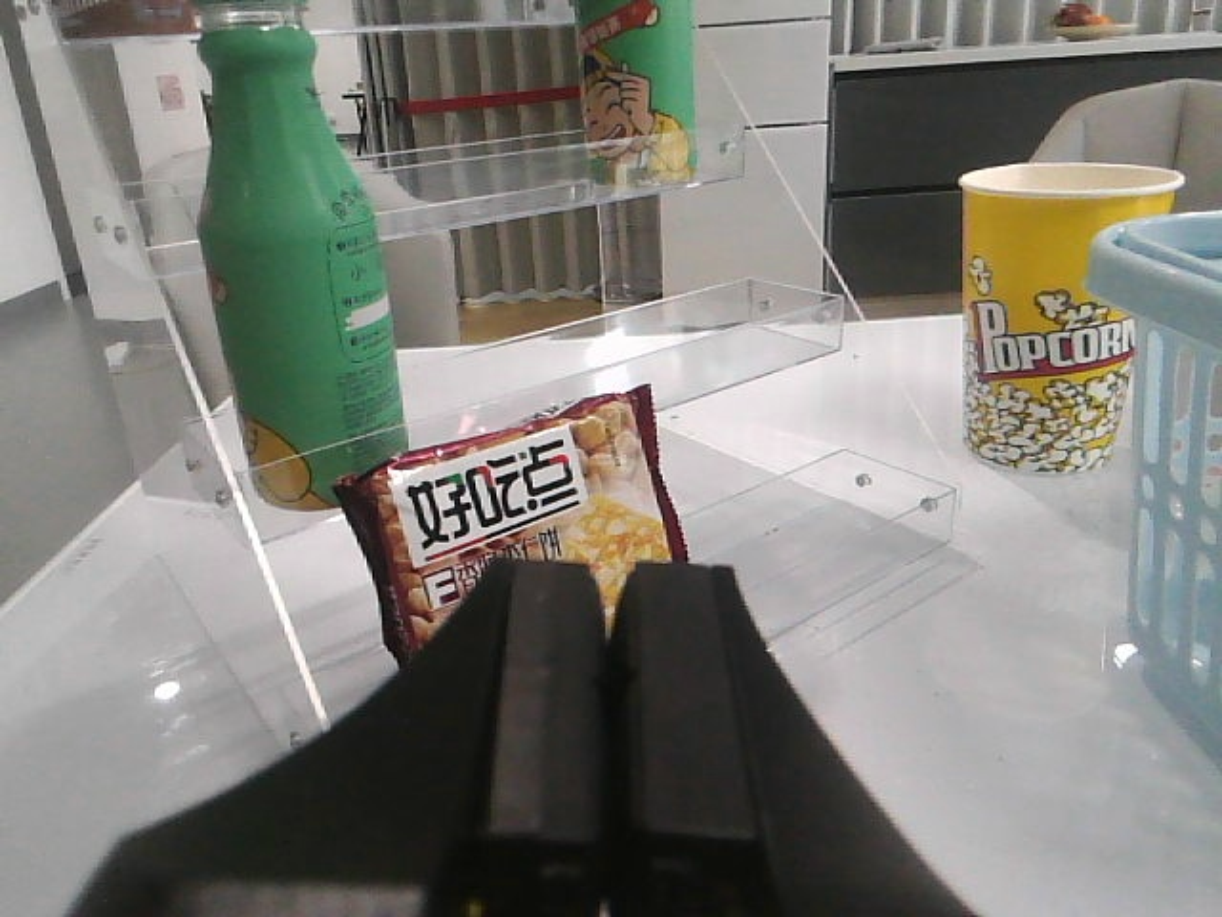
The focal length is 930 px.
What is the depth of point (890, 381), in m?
0.77
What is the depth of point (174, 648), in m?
0.47
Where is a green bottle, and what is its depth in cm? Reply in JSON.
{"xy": [287, 214], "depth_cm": 34.2}
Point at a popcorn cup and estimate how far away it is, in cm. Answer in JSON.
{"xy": [1045, 348], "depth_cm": 55.3}
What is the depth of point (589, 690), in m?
0.09
